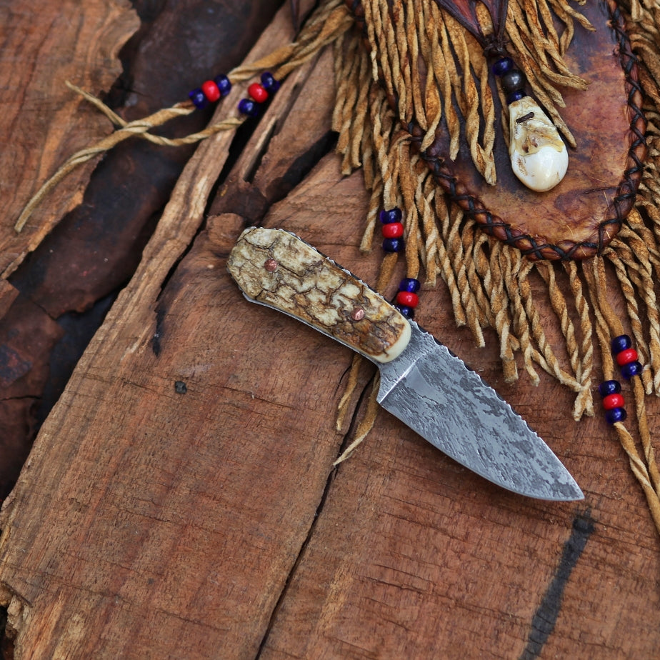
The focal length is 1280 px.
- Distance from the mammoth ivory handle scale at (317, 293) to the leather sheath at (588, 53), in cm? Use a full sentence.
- The real-world distance between the leather sheath at (588, 53) and the mammoth ivory handle scale at (317, 293) is approximately 11.5 cm.
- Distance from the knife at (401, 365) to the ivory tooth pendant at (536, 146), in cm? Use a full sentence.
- The real-world distance between the ivory tooth pendant at (536, 146) and the knife at (401, 365) is approximately 7.7 cm.
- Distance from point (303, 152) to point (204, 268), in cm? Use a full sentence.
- The real-world distance between point (204, 268) and point (303, 152) is approximately 5.1 cm.
